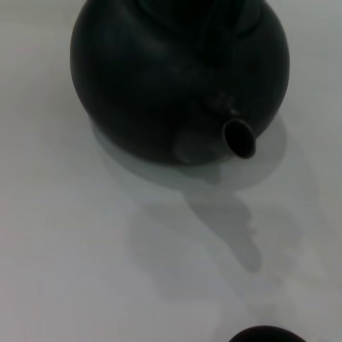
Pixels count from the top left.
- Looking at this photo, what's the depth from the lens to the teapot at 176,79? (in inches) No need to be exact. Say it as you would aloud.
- Eight inches
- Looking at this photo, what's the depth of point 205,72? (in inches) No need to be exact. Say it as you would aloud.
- Eight inches
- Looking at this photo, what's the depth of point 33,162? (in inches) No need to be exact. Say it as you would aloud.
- Ten inches
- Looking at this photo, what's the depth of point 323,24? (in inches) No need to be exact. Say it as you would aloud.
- Fifteen inches
